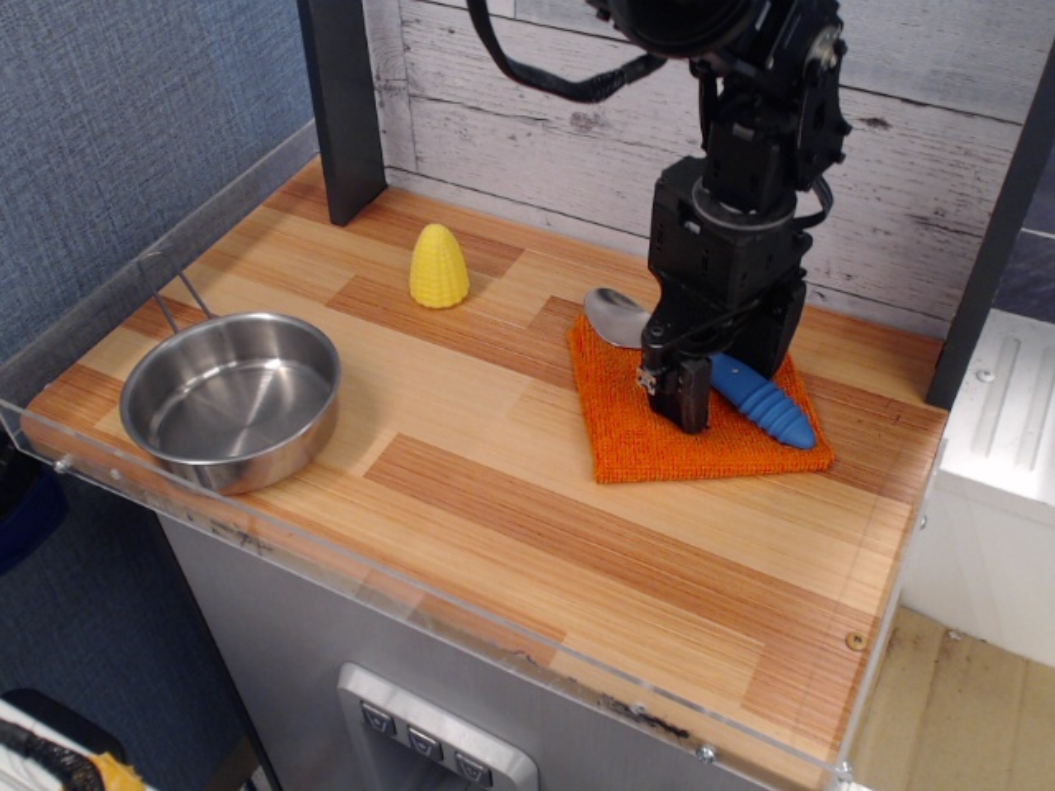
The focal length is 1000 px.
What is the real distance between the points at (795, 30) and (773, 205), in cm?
7.8
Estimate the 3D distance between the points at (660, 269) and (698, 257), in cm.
2.5
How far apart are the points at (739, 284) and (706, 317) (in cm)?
1.9
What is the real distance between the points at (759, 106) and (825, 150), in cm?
3.0
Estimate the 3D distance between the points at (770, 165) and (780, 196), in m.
0.022
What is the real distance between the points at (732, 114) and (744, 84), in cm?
2.8
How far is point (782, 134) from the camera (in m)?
0.359
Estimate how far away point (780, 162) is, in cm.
36.7
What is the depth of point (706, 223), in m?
0.397
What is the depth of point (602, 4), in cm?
30.9
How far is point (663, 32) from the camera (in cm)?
27.9
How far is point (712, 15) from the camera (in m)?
0.271
